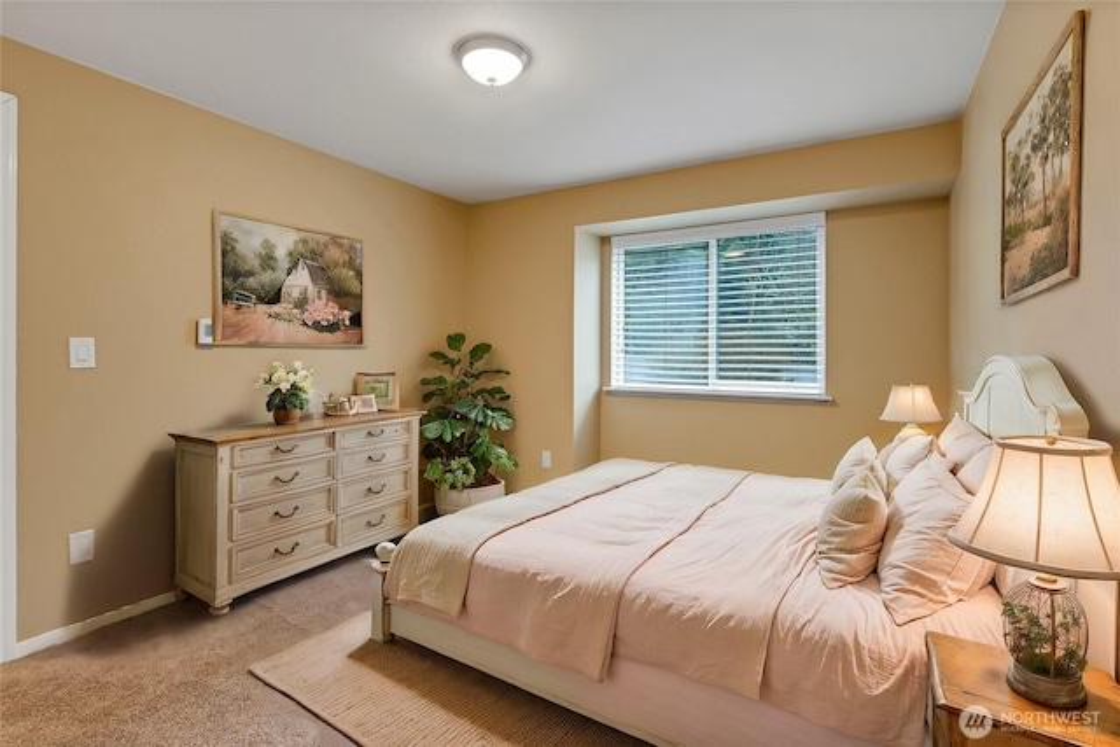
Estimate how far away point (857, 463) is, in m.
2.107
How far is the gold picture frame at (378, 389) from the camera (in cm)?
371.5
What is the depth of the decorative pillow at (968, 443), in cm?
194.8
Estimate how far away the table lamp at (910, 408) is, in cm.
292.0
